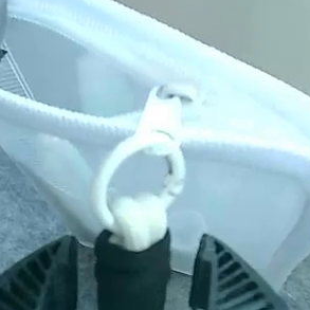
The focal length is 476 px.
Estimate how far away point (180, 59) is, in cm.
11.3
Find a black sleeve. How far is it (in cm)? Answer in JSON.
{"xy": [134, 280], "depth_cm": 10.7}
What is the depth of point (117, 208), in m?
0.099
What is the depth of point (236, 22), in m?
0.493
